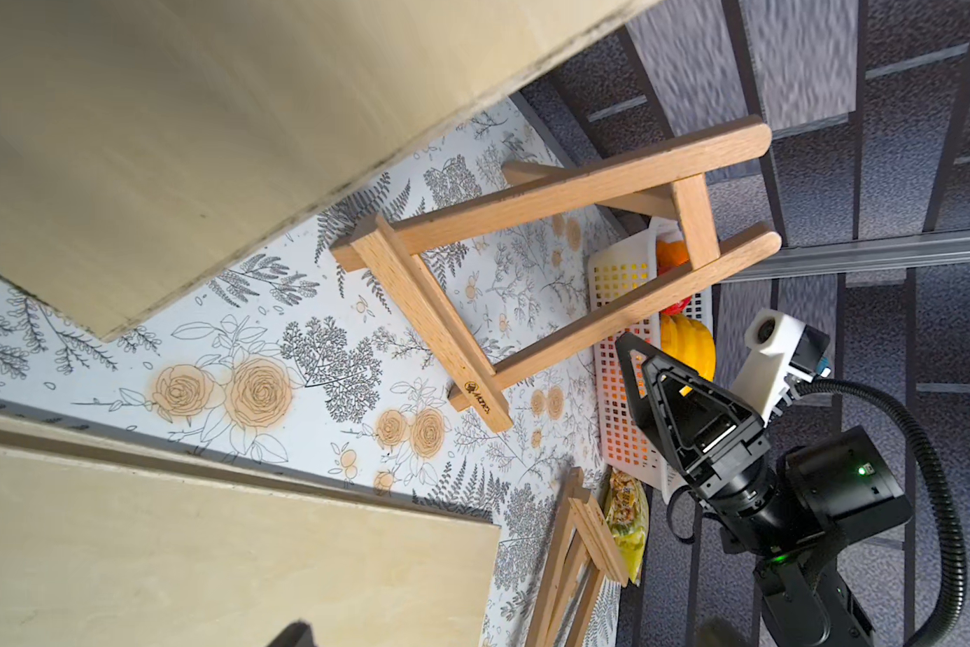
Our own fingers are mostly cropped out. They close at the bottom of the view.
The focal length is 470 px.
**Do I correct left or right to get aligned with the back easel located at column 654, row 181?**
right

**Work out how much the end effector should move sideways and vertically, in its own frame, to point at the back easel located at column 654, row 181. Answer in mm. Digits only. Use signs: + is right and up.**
90, 57

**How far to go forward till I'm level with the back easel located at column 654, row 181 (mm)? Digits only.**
231

